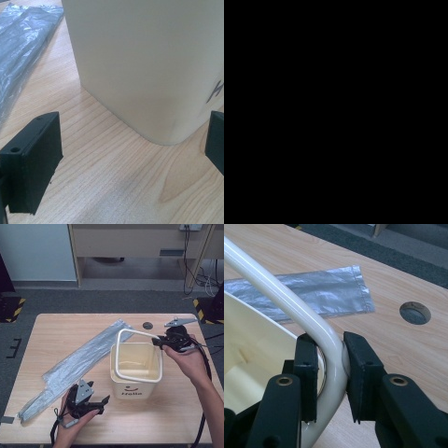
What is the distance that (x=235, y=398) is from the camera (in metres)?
0.253

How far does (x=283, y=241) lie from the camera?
448 mm

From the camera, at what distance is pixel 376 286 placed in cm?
38.4

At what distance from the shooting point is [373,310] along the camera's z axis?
0.350 m

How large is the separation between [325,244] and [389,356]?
0.953 feet

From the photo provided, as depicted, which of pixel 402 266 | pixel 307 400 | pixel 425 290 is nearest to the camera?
pixel 307 400

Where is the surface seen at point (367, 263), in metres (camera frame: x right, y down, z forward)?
(0.061, -0.146, 0.418)

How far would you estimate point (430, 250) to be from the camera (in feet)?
4.694

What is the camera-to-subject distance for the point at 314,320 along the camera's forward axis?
9.1 centimetres

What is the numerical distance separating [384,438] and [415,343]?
0.886 feet

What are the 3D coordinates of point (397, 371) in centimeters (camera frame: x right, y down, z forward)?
(8.4, 4.9, 29.4)

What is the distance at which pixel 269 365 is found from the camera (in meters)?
0.253

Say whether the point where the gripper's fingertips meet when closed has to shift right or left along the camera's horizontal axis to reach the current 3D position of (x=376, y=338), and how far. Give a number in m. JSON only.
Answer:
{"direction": "right", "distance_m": 0.066}

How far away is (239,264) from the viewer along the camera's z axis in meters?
0.089

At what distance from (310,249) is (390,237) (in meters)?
1.259

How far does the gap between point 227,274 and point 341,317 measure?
248mm

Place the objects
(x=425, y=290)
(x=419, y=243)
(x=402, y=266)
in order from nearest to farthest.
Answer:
(x=425, y=290) < (x=402, y=266) < (x=419, y=243)

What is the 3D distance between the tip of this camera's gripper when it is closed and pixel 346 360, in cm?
2.4

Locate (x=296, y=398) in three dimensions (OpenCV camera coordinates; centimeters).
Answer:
(-1.2, 1.9, 6.0)

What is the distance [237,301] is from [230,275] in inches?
10.63

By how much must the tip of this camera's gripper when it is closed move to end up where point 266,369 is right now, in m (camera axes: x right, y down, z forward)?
(-0.092, 0.040, 0.161)

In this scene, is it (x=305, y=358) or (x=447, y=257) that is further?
(x=447, y=257)

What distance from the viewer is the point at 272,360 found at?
0.232 metres

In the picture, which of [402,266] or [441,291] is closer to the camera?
[441,291]

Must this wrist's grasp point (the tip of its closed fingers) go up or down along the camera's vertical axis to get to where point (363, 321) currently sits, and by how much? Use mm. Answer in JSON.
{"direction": "up", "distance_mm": 30}

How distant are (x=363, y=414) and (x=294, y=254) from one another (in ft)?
1.354
